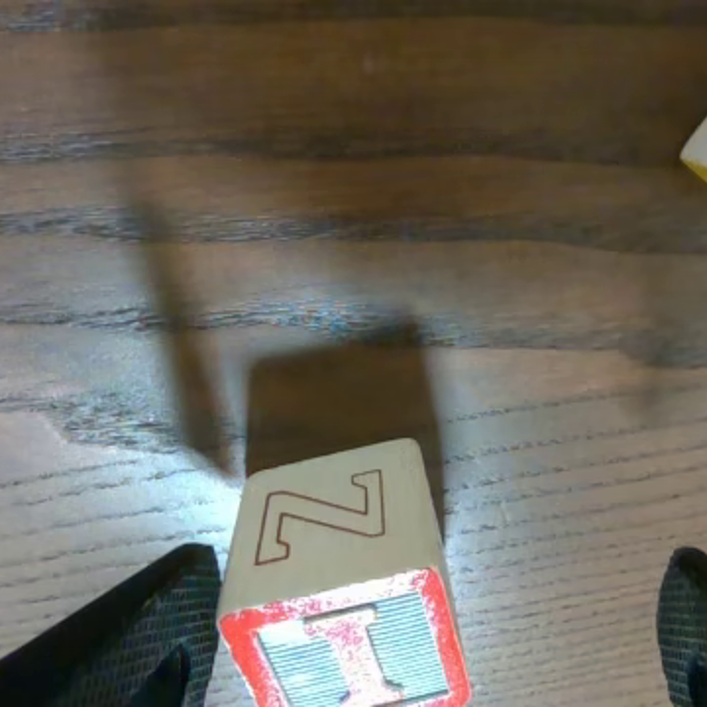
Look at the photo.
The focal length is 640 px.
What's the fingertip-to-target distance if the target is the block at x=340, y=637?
16 millimeters
